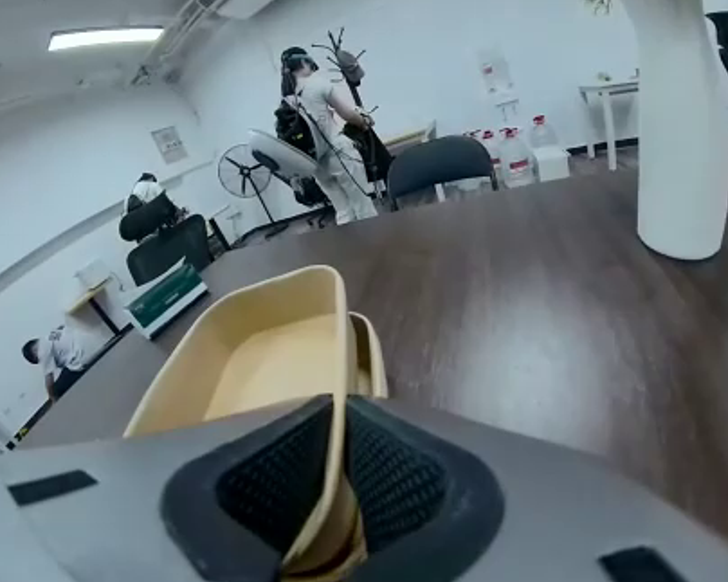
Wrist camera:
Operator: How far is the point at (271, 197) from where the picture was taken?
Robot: 3711mm
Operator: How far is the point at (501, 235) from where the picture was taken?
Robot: 311mm
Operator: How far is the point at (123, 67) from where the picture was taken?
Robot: 1944mm
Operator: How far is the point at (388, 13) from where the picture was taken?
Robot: 1928mm
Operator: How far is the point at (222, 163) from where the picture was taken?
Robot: 3168mm
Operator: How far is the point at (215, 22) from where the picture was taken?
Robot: 2196mm
